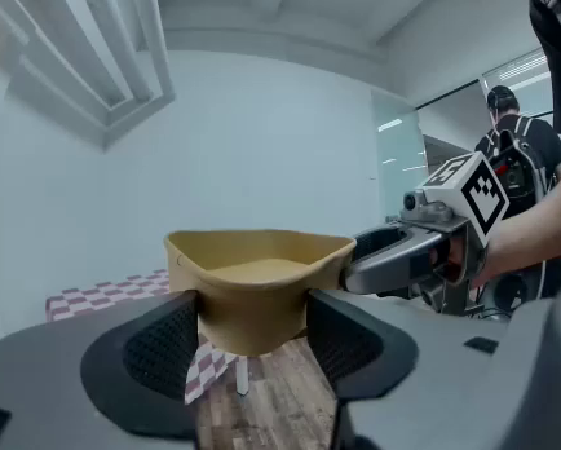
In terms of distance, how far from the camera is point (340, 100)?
1.707 metres

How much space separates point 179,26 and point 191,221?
78.76 inches

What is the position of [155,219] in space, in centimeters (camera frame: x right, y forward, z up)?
(-88.3, 122.4, 2.1)

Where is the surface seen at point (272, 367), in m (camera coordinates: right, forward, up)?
(-0.036, 1.328, -1.071)

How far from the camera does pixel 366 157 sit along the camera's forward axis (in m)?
1.838

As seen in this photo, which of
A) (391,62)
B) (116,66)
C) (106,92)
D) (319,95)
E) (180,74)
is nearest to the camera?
(116,66)

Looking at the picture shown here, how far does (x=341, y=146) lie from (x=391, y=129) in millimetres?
798

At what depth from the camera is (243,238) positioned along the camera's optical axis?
0.592ft

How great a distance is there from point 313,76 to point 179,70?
1265 mm

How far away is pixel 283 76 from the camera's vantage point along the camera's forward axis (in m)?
1.482

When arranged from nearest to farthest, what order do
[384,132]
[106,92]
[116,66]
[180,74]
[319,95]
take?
1. [116,66]
2. [106,92]
3. [180,74]
4. [319,95]
5. [384,132]

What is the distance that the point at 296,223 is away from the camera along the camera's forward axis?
160.3 centimetres

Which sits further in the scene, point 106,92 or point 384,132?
point 384,132

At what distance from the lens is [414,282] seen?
170mm

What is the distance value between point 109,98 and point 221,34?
1307 mm

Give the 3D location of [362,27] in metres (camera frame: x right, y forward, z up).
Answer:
(1.290, 1.871, 2.708)

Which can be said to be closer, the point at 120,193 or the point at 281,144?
the point at 120,193

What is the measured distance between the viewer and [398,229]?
22.3cm

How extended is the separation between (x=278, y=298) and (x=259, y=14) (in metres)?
2.751

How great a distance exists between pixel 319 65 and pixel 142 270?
261.4 cm

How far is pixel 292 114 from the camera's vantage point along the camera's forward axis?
60.39 inches

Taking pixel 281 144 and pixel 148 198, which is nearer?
pixel 148 198

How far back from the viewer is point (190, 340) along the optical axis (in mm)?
83
